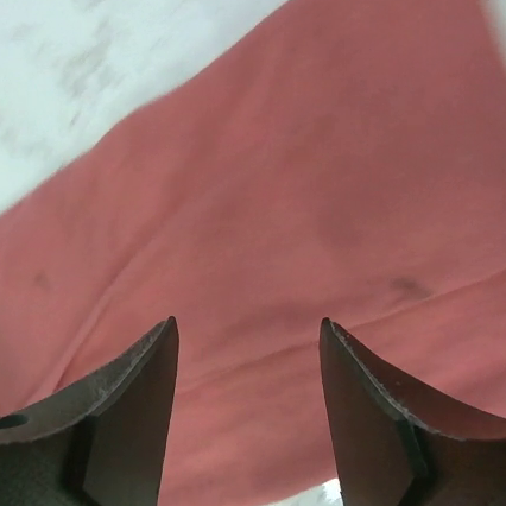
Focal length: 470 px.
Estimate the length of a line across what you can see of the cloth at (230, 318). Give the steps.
Real span ~ 22.7 cm
Endpoints: (162, 99), (286, 495)
Span in the image = sqrt((286 - 162)**2 + (495 - 99)**2) = 415 px
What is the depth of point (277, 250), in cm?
24.1
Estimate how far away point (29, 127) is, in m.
0.282
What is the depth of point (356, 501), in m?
0.099
